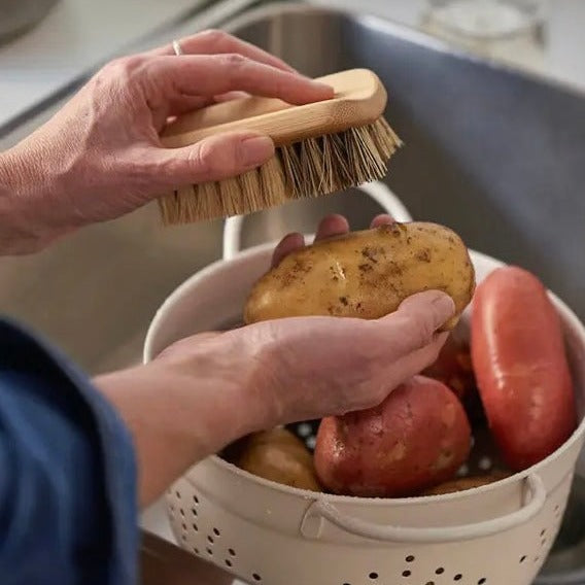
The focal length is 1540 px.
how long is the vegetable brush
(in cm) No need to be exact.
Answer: 13
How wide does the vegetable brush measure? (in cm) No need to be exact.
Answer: 5
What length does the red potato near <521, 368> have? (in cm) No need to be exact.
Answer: 11
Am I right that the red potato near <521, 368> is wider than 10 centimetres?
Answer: No
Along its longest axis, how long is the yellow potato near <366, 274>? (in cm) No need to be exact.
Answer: 11
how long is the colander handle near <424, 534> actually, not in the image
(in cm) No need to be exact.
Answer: 12
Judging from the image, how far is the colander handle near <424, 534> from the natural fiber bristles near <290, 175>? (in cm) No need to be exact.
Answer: 21
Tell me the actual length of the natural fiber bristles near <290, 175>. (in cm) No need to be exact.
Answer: 13
